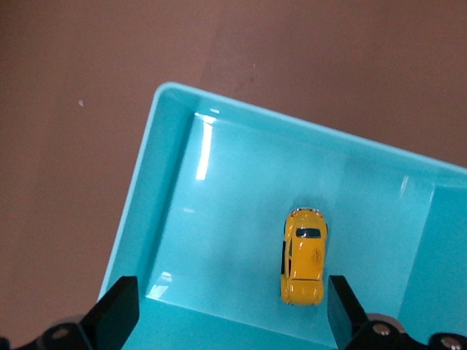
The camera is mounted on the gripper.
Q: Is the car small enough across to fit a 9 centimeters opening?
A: Yes
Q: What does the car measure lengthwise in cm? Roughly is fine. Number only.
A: 10
